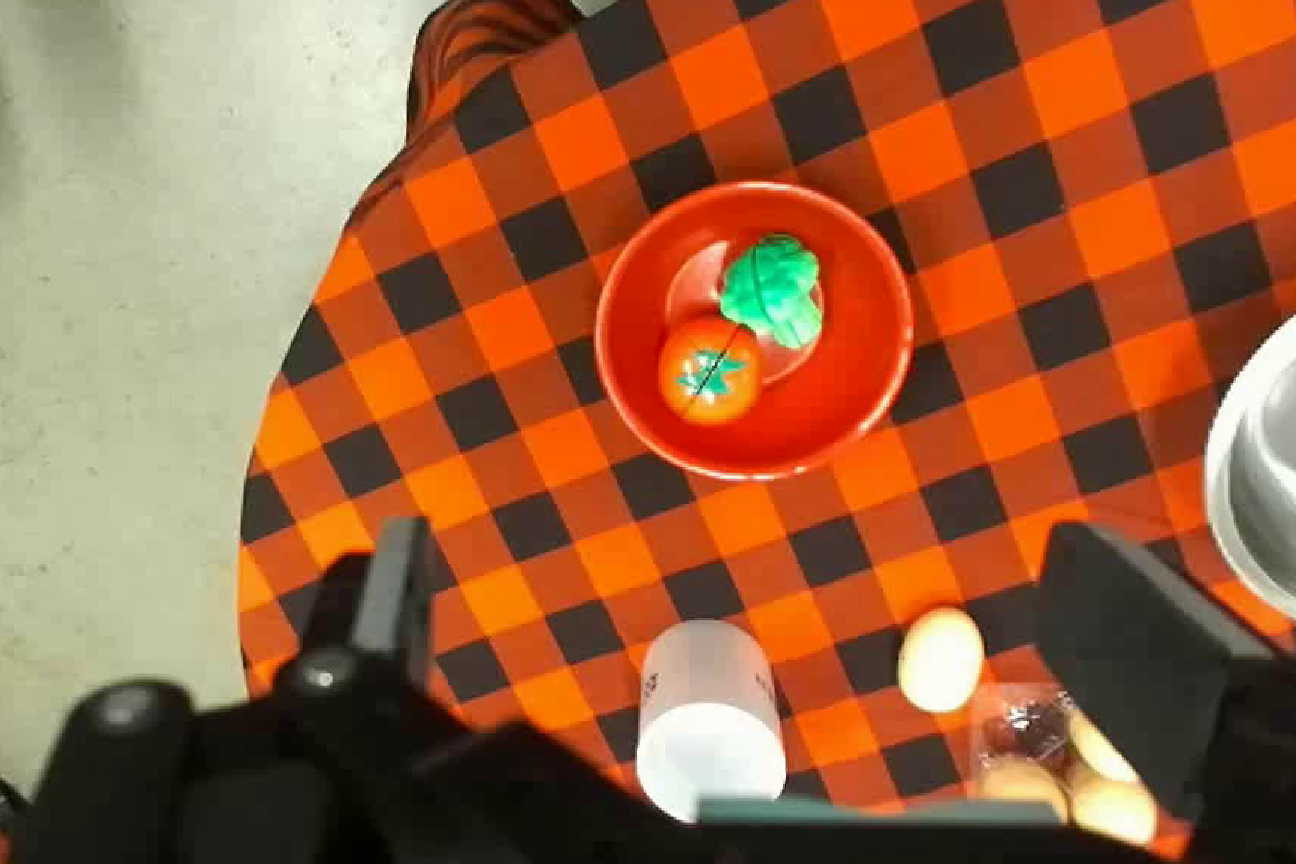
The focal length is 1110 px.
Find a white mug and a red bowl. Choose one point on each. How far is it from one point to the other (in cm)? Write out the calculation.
White mug: pixel (708, 680), depth ≈ 64.7 cm
Red bowl: pixel (853, 389), depth ≈ 61.9 cm
Difference across the image ≈ 18.6 cm
Depth difference = 64.7 - 61.9 = 2.8 cm
Distance = √(difference across the image² + depth difference²) = √(18.6² + 2.8²) = 18.8 cm
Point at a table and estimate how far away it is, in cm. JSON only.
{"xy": [521, 477], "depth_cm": 70.9}
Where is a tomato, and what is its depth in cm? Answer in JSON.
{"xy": [711, 368], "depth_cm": 63.1}
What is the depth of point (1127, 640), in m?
0.139
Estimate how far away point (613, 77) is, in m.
0.618
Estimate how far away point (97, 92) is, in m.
1.507
